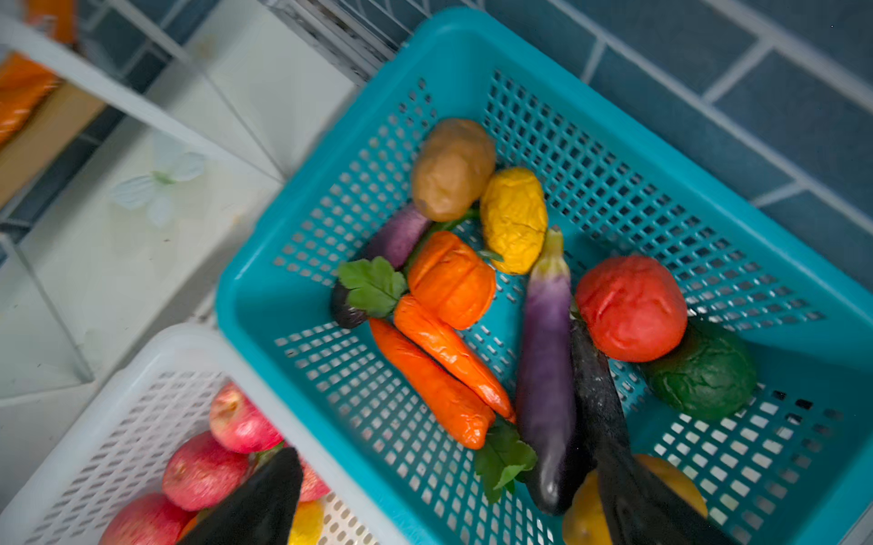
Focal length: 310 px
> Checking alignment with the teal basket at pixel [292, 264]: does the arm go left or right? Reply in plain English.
The teal basket at pixel [292, 264] lies to the gripper's left.
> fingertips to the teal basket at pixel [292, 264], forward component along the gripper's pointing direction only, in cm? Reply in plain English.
Counting only the direction the gripper points, the teal basket at pixel [292, 264] is ahead of the jaw tips by 15.0 cm.
